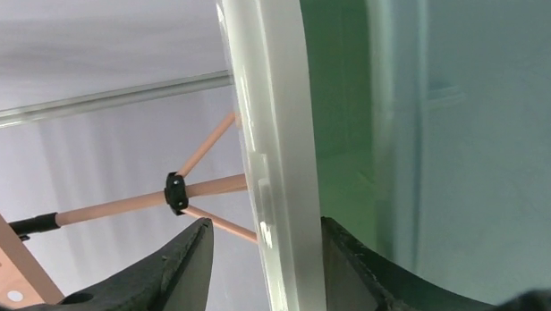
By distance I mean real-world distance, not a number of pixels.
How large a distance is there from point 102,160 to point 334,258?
0.830 metres

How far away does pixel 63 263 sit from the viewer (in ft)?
2.653

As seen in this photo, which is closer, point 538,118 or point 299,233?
point 299,233

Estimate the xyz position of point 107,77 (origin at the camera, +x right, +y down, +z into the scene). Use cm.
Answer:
(-31.3, -14.5, 71.9)

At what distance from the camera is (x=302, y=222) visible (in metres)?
0.123

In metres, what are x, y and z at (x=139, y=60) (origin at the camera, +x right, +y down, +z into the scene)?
(-0.233, -0.163, 0.665)

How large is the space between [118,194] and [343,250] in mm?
830

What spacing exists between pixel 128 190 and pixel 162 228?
112 millimetres

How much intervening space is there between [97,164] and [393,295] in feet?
2.861

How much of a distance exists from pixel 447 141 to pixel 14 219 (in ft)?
3.029

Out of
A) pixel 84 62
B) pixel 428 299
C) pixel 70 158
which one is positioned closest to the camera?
pixel 428 299

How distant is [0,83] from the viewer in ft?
2.041

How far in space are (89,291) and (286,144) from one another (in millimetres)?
64

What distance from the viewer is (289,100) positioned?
11.1cm

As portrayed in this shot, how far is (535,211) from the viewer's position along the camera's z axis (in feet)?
0.568

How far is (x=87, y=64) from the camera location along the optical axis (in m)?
0.625

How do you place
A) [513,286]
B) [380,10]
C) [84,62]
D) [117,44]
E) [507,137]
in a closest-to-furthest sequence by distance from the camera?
1. [380,10]
2. [507,137]
3. [513,286]
4. [117,44]
5. [84,62]

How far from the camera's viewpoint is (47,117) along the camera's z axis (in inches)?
32.17

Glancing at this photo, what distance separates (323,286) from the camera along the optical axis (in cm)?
13.1

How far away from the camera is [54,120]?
2.691 ft

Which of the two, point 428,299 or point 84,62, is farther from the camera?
point 84,62

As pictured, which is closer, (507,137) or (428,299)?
(428,299)

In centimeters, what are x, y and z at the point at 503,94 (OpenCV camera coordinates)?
(8.8, -2.3, 15.1)
